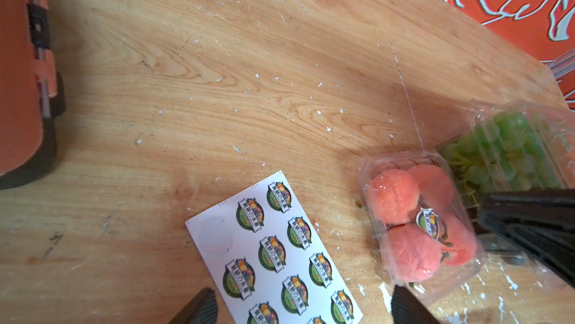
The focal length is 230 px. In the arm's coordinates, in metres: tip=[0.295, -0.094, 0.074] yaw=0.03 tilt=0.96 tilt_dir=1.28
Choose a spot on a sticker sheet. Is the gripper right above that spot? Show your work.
Sticker sheet: at (292, 305)
Spot straight below the gripper: (264, 292)
Gap right in the image ≈ 0.020 m
Gap up in the image ≈ -0.009 m
Image right, in the arm's axes = (cos(yaw), sin(yaw)) = (cos(0.03), sin(0.03)) = (1.000, 0.030)
Image up, in the arm's axes = (-sin(yaw), cos(yaw)) = (-0.030, 1.000)
Move = gap right · image right + gap up · image up = 0.020 · (1.000, 0.030) + (-0.009) · (-0.030, 1.000) = (0.020, -0.008) m
Target = tip + move = (0.295, -0.094) + (0.020, -0.008) = (0.315, -0.102) m
Distance to move = √(0.020² + (-0.008)²) = 0.022 m
Lined up (within 0.02 m)? 0.022 ≥ 0.02, so no
